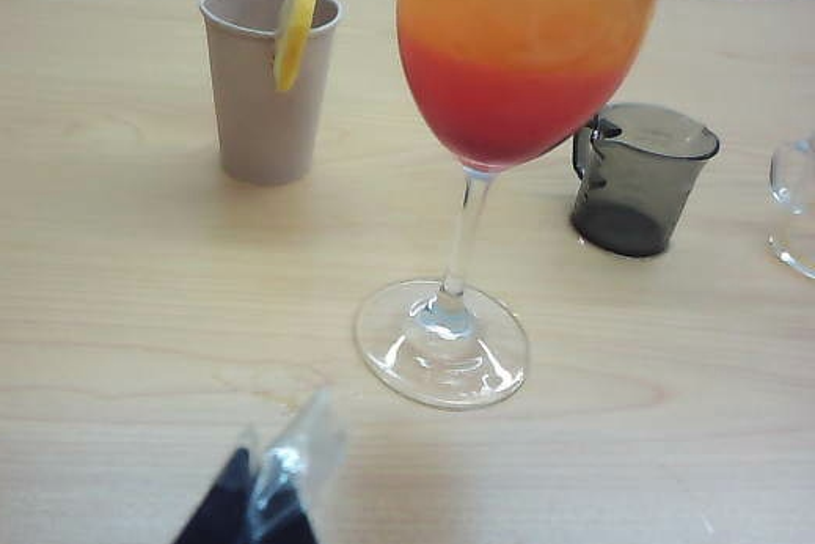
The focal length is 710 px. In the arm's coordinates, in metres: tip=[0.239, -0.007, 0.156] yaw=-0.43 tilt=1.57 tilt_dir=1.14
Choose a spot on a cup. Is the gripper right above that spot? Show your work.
Cup: pixel (266, 88)
Spot straight below the gripper: below the image
Error right in the image ≈ -0.019 m
Error up in the image ≈ 0.267 m
Image right, in the arm's axes = (cos(yaw), sin(yaw)) = (cos(-0.43), sin(-0.43)) = (0.909, -0.417)
Image up, in the arm's axes = (-sin(yaw), cos(yaw)) = (0.417, 0.909)
Move = error right * image right + error up * image up = -0.019 * (0.909, -0.417) + 0.267 * (0.417, 0.909) = (0.094, 0.251) m
Goal = tip + move = (0.239, -0.007) + (0.094, 0.251) = (0.333, 0.244) m
Distance to move = sqrt(0.094^2 + 0.251^2) = 0.268 m
Lined up (within 0.02 m)? 0.268 >= 0.02, so no
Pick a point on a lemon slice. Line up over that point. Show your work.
Lemon slice: pixel (296, 32)
Spot straight below the gripper: below the image
Error right in the image ≈ -0.004 m
Error up in the image ≈ 0.239 m
Image right, in the arm's axes = (cos(yaw), sin(yaw)) = (cos(-0.43), sin(-0.43)) = (0.909, -0.417)
Image up, in the arm's axes = (-sin(yaw), cos(yaw)) = (0.417, 0.909)
Move = error right * image right + error up * image up = -0.004 * (0.909, -0.417) + 0.239 * (0.417, 0.909) = (0.096, 0.219) m
Goal = tip + move = (0.239, -0.007) + (0.096, 0.219) = (0.335, 0.212) m
Distance to move = sqrt(0.096^2 + 0.219^2) = 0.239 m
Lined up before the move (within 0.02 m)? 0.239 >= 0.02, so no
